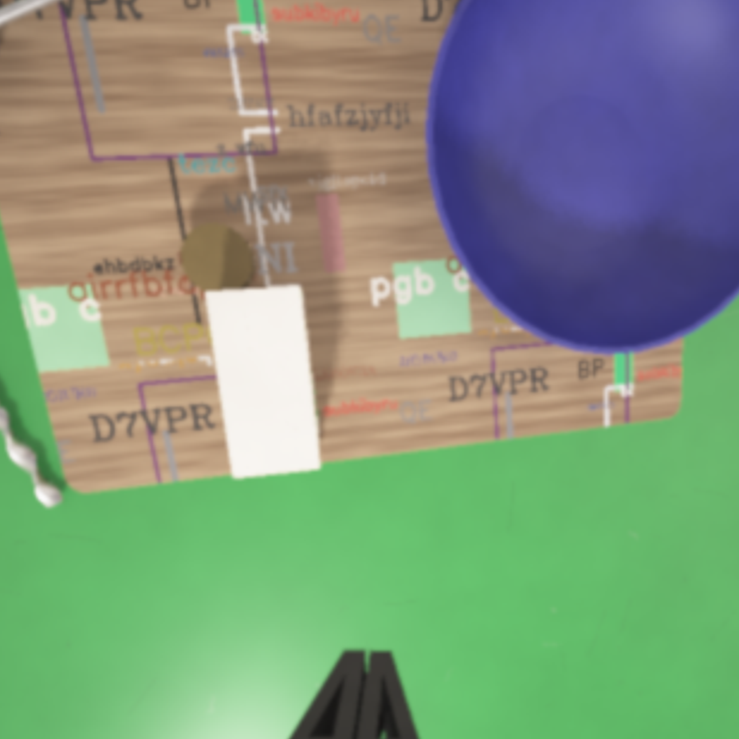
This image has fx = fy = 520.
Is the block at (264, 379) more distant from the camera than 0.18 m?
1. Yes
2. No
1
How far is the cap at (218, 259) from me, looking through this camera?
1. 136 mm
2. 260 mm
2
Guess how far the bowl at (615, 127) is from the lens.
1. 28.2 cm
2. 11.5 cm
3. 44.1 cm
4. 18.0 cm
1
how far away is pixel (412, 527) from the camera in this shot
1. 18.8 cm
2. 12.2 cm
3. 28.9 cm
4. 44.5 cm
3
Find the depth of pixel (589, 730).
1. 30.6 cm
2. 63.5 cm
1
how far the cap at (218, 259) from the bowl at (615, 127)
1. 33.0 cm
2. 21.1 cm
2
